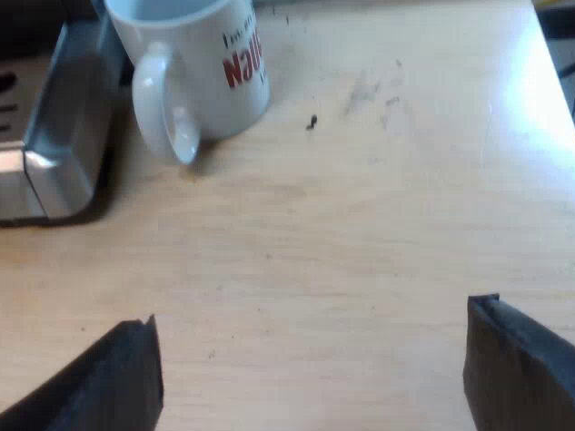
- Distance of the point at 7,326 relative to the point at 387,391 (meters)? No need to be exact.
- roughly 0.21 m
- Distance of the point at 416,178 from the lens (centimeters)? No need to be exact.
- roughly 34 cm
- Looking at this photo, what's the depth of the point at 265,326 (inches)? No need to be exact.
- roughly 12 in
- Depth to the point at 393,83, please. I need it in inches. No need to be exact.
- roughly 15 in
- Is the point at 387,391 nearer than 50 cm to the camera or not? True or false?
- true
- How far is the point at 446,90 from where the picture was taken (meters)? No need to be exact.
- roughly 0.37 m
